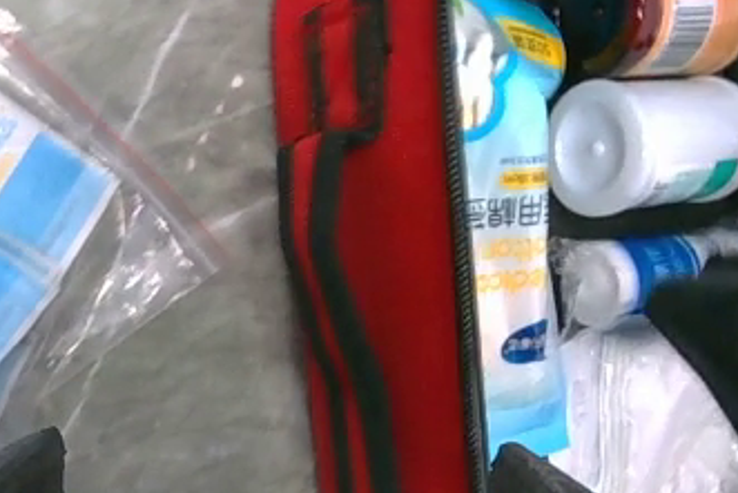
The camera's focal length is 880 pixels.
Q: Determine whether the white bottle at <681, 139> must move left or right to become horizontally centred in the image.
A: Left
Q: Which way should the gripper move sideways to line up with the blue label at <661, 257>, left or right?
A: Right
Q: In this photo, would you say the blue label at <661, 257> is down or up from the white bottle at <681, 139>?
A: Down
